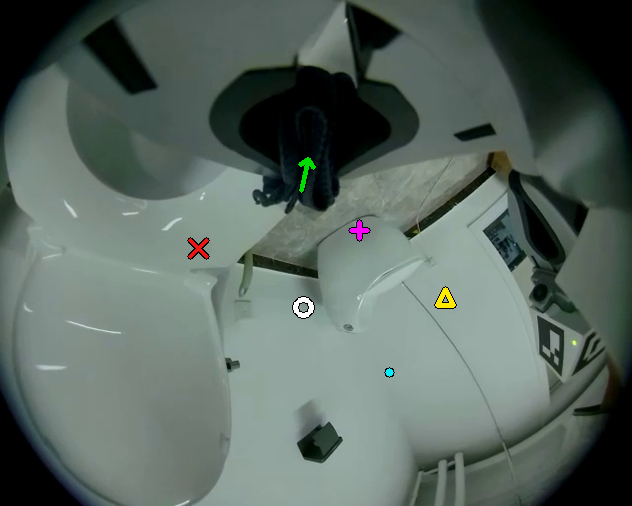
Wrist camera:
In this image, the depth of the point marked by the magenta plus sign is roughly 88.0 centimetres.
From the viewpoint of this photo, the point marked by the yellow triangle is 104.6 centimetres away.
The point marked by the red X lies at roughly 15.8 centimetres from the camera.
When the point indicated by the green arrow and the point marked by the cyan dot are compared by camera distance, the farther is the point marked by the cyan dot.
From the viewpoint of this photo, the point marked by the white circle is 96.1 centimetres away.
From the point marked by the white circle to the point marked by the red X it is 89.3 centimetres.
